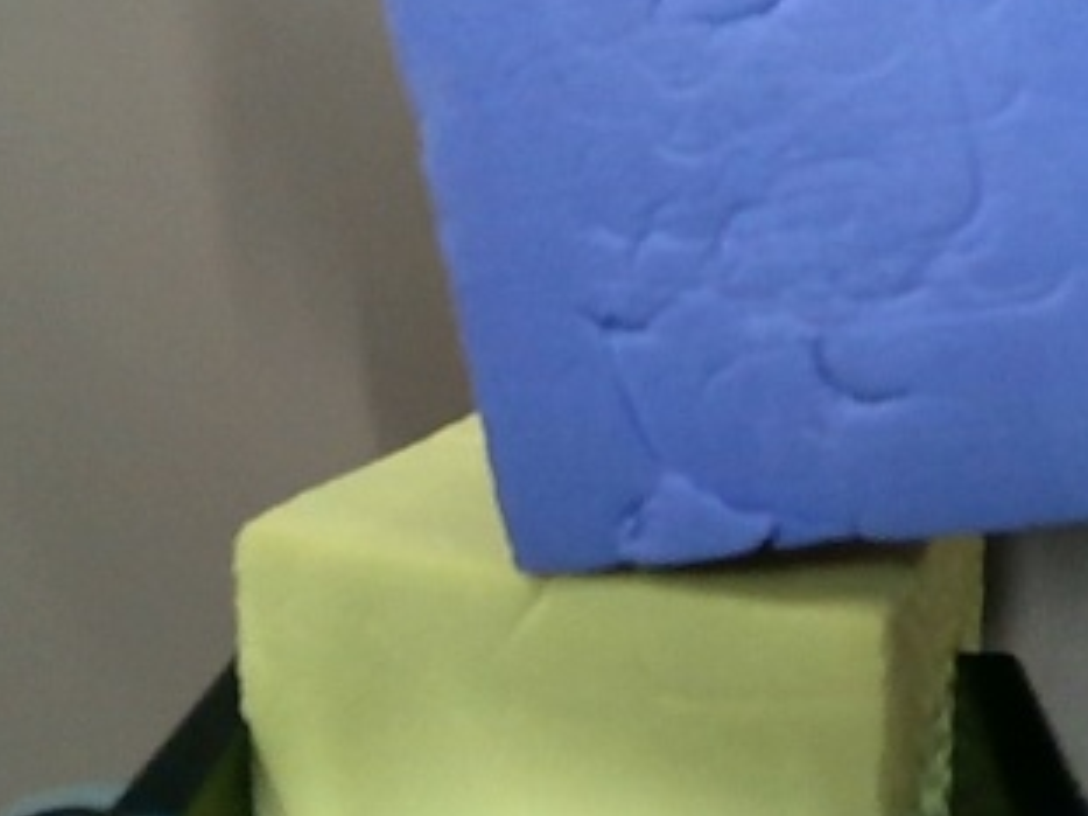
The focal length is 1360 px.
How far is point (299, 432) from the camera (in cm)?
19.5
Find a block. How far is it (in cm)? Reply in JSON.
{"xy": [624, 810], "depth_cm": 11.8}
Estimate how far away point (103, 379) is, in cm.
20.5
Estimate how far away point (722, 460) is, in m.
0.111
